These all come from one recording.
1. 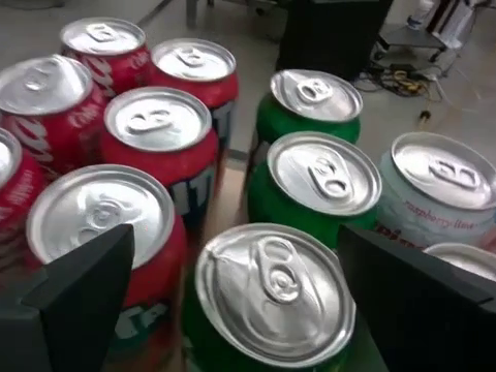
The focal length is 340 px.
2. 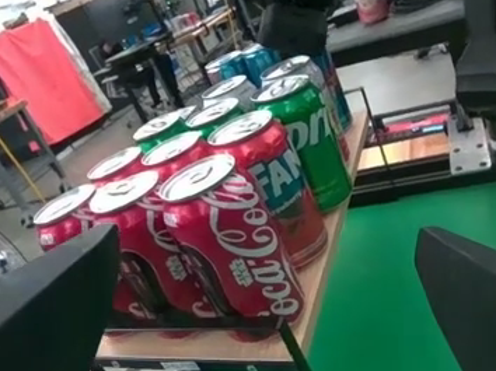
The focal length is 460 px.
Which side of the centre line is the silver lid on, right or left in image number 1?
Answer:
Right
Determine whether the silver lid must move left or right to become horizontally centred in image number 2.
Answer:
Right
